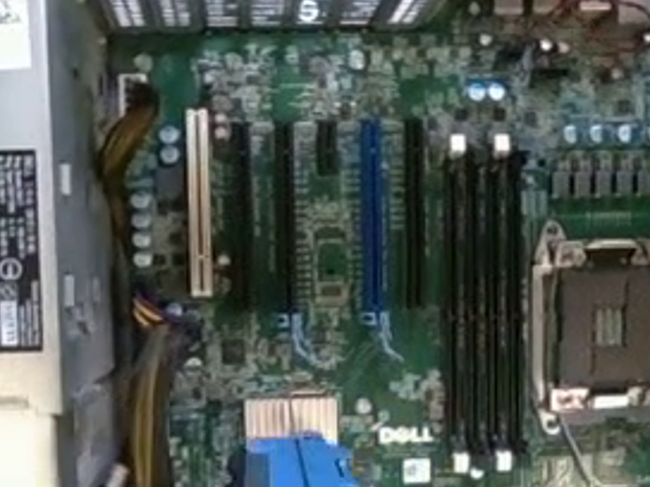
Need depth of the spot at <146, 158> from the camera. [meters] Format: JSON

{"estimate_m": 0.449}

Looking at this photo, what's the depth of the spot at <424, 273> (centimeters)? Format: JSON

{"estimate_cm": 45.5}

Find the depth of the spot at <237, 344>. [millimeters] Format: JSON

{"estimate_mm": 451}

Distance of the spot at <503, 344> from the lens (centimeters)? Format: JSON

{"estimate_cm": 46.4}

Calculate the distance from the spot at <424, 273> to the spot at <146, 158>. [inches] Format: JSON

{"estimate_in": 5.6}

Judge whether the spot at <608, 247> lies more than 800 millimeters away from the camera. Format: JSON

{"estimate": false}

